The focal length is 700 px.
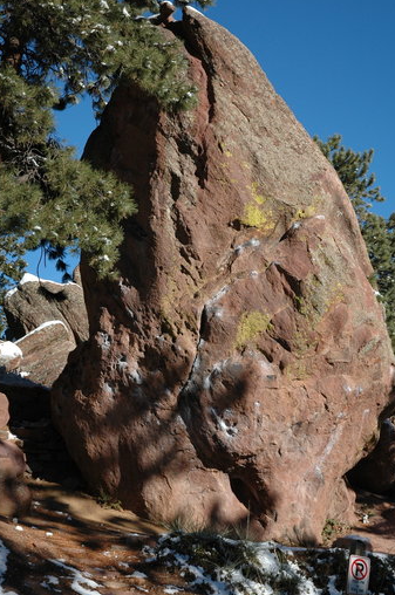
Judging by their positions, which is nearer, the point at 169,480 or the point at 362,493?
the point at 169,480

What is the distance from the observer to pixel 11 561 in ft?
17.2

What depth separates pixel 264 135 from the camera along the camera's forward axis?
368 inches

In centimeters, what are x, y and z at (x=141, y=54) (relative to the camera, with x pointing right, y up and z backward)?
(-67, 291, -835)

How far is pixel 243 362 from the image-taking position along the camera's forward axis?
8233mm

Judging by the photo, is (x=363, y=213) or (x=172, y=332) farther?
(x=363, y=213)

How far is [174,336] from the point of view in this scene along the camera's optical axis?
8.46 m

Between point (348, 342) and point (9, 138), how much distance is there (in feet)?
16.0

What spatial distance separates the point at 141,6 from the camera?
10198 millimetres

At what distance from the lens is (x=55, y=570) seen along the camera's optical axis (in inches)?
213

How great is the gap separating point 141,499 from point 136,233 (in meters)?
3.25

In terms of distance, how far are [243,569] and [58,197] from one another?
4.46 meters

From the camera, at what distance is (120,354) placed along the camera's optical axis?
8.67 meters

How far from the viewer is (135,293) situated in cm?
877

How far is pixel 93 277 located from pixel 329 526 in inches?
178

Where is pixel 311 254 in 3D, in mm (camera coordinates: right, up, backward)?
(1401, 528, -8610)

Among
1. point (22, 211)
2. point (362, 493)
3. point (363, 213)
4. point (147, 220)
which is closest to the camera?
point (22, 211)

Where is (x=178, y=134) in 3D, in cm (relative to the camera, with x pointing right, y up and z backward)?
(-24, 209, -893)

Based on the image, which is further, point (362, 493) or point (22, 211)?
point (362, 493)

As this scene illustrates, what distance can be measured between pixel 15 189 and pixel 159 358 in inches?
103

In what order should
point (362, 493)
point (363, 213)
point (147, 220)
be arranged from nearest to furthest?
point (147, 220) < point (362, 493) < point (363, 213)

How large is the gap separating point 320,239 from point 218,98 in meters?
2.30

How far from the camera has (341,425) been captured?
8.76 meters
